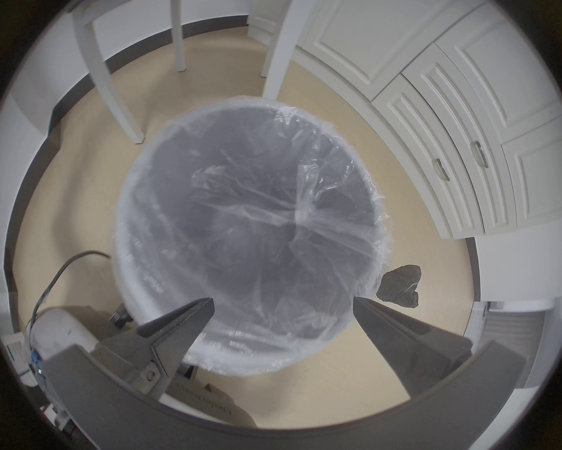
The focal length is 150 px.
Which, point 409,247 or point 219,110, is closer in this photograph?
point 219,110

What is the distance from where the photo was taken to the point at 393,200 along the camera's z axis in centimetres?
50.3

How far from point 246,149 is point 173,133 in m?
0.080

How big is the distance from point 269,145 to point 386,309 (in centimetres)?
17.8

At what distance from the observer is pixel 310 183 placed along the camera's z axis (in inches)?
6.86

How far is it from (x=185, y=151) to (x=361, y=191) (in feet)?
0.601

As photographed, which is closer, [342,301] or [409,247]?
[342,301]

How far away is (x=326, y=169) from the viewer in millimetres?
166

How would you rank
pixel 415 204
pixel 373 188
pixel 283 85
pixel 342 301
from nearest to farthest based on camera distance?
pixel 342 301, pixel 373 188, pixel 283 85, pixel 415 204

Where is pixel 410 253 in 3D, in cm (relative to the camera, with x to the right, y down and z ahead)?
(52.1, 11.3, 49.1)

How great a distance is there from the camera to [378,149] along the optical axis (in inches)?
21.04

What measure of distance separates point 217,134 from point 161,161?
0.186 feet

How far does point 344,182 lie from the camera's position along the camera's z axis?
0.164 metres

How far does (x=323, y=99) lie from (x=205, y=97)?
1.479 feet

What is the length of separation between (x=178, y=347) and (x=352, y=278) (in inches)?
5.88

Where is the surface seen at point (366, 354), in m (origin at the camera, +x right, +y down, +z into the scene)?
(0.290, 0.435, 0.373)

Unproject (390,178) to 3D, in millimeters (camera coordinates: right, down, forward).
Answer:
(449, -191, 521)

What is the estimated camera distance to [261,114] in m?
0.132

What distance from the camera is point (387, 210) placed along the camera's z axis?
48.1cm

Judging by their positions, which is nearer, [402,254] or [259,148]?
[259,148]

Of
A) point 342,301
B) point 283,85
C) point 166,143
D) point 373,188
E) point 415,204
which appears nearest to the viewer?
point 166,143

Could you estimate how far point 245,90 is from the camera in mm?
402

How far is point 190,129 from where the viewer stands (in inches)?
3.95
